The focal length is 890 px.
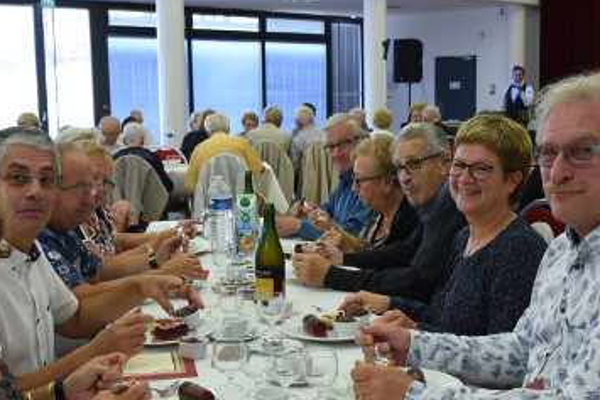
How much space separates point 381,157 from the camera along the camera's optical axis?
154 inches

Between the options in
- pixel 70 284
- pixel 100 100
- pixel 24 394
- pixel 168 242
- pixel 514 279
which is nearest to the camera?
pixel 24 394

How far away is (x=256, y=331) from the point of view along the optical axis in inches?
97.2

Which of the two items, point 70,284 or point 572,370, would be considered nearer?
point 572,370

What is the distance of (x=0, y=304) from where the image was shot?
2.30 m

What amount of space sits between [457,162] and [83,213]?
1.45 metres

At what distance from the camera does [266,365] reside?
77.6 inches

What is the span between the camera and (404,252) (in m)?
3.79

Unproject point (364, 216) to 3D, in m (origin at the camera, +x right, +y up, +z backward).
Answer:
(0.35, -0.10, -4.90)

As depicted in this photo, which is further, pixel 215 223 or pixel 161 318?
pixel 215 223

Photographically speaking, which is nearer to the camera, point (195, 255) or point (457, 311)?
point (457, 311)

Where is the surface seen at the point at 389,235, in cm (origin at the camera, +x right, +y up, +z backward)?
(40, -16, -394)

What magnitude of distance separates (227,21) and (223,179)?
9419mm

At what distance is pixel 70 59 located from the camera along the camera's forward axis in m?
13.5

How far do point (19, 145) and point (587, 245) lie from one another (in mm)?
1647

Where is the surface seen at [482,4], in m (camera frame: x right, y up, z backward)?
(3.18, 3.40, -15.73)

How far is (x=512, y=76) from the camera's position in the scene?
573 inches

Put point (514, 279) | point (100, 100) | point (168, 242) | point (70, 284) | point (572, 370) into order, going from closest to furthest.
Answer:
1. point (572, 370)
2. point (514, 279)
3. point (70, 284)
4. point (168, 242)
5. point (100, 100)

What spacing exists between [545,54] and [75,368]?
14476mm

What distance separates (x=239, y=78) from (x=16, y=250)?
530 inches

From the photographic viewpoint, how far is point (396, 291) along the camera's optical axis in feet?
10.3

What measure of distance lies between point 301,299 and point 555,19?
13.5 m

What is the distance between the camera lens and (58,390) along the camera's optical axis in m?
2.00
